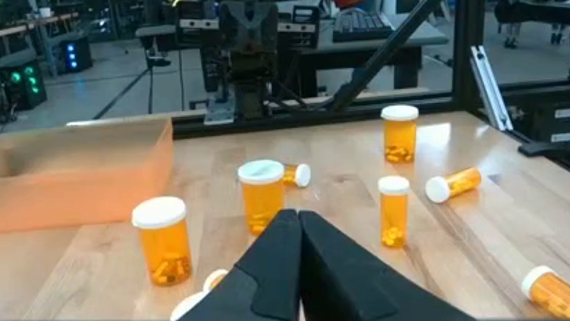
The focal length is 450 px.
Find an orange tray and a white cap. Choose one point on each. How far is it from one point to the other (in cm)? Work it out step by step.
Orange tray: pixel (65, 177), depth ~ 48.0 cm
White cap: pixel (161, 211), depth ~ 37.6 cm
Gap in the image plane ~ 12.8 cm
Depth gap = 48.0 - 37.6 = 10.4 cm
Straight-line distance = sqrt(gap in the image plane**2 + depth gap**2) = sqrt(12.8**2 + 10.4**2) = 16.5 cm
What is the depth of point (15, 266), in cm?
43.8
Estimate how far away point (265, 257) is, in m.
0.079
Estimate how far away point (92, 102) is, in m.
4.474
